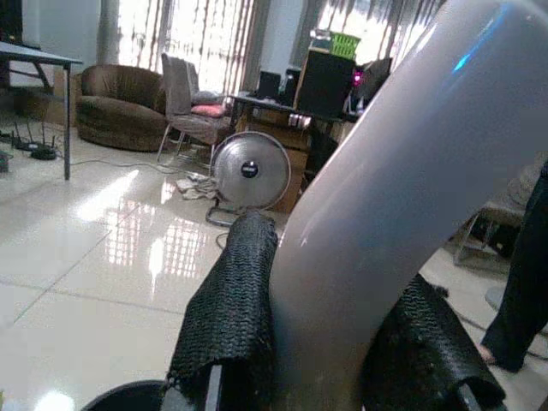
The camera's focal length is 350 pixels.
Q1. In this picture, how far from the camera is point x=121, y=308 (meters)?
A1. 1.030 meters

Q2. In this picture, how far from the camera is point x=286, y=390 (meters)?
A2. 0.065 meters

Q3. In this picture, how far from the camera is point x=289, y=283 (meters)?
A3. 0.061 meters

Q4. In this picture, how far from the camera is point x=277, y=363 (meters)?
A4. 0.064 meters

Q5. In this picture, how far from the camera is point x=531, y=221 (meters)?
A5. 1.032 meters

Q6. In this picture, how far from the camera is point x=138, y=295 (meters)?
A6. 1.104 meters

